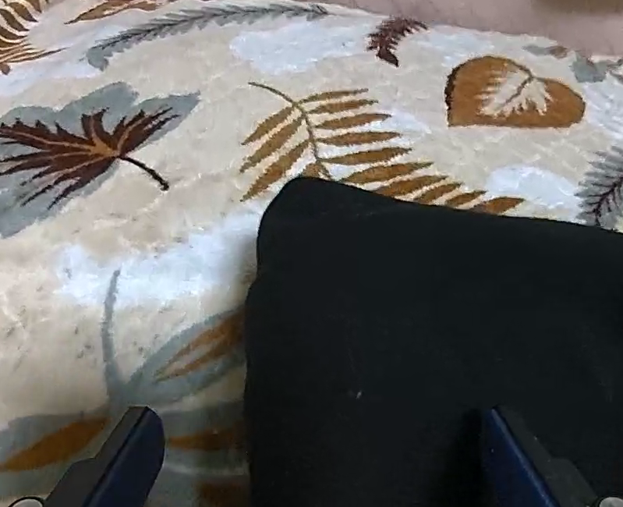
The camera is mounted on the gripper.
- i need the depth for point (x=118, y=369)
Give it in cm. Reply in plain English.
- From where the picture was taken, point (x=118, y=369) is about 17.1 centimeters away.
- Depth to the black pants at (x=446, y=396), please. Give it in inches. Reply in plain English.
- The black pants at (x=446, y=396) is at a depth of 4.8 inches.
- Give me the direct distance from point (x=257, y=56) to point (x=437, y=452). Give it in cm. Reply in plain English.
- A string stretched from point (x=257, y=56) to point (x=437, y=452) would measure 31.0 centimeters.
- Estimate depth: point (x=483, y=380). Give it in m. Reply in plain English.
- Along the camera's viewing axis, point (x=483, y=380) is 0.127 meters out.
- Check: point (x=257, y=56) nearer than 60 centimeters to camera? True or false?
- true
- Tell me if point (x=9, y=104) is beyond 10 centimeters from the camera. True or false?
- true
